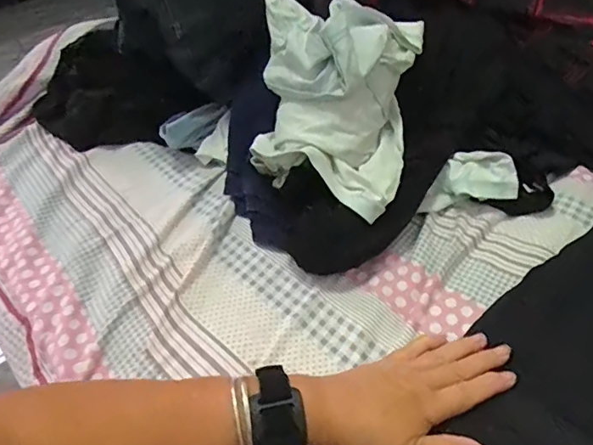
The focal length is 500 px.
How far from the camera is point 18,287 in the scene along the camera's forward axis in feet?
1.709

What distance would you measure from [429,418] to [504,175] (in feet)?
0.887

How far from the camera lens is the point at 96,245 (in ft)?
1.789

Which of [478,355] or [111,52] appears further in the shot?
[111,52]

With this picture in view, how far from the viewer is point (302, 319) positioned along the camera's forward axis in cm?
45.0

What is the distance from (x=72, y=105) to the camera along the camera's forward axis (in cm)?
70.0

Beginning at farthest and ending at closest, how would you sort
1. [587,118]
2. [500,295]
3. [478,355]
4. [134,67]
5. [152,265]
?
[134,67] > [587,118] > [152,265] > [500,295] > [478,355]

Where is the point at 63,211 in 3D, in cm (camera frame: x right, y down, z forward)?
(-26.7, -1.3, 58.0)

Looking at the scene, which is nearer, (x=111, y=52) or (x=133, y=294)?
(x=133, y=294)

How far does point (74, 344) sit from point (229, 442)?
0.215 meters

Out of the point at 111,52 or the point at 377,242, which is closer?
the point at 377,242

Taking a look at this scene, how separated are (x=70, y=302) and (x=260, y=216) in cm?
20.2

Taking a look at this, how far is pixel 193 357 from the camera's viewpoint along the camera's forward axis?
0.434 meters

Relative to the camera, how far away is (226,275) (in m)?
0.496

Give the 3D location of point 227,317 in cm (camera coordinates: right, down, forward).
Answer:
(-6.2, 8.5, 45.6)

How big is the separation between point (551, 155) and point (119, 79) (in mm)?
539

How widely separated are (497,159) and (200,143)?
0.355m

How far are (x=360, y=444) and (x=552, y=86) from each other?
1.519 ft

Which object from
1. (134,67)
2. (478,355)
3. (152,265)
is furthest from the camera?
(134,67)

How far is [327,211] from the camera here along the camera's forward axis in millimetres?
485

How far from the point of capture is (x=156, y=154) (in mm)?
683

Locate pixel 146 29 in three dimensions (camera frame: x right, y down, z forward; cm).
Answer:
(-17.5, -22.5, 58.5)

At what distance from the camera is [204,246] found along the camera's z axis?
1.704 ft
